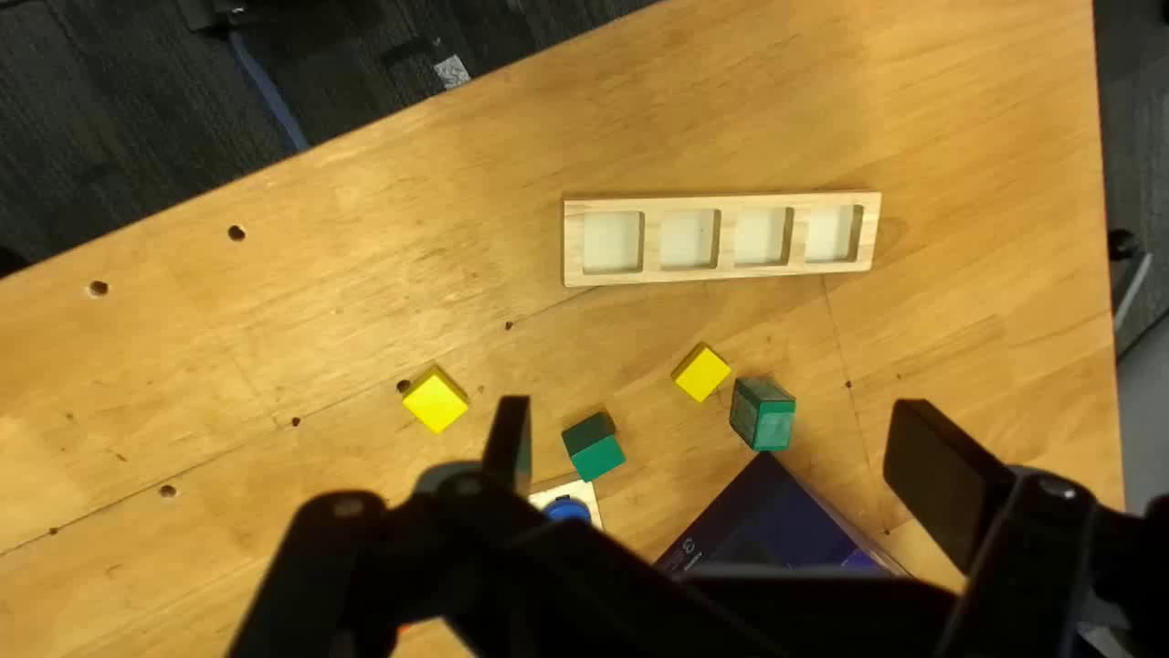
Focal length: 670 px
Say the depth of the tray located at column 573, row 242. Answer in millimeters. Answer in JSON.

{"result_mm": 407}

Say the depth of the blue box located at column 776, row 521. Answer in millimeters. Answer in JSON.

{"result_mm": 448}

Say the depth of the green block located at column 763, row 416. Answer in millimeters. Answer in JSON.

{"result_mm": 444}

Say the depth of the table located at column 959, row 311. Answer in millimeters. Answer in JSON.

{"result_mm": 498}

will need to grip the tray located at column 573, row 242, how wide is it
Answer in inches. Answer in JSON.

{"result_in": 2.1}

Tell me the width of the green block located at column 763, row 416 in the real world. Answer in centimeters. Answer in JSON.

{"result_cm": 4.4}

